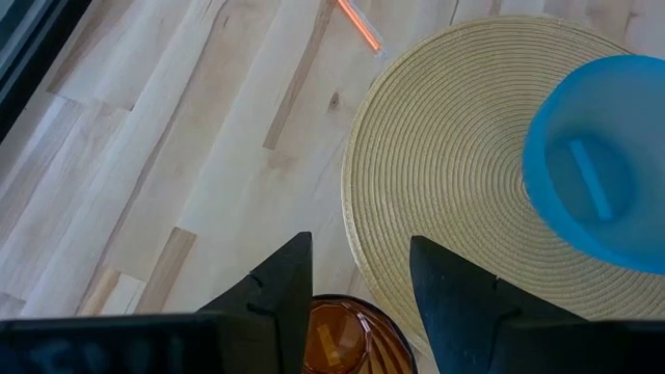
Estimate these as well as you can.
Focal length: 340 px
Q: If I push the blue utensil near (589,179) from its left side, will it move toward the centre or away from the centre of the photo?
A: away from the centre
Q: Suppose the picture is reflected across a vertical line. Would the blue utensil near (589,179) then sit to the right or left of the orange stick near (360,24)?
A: left
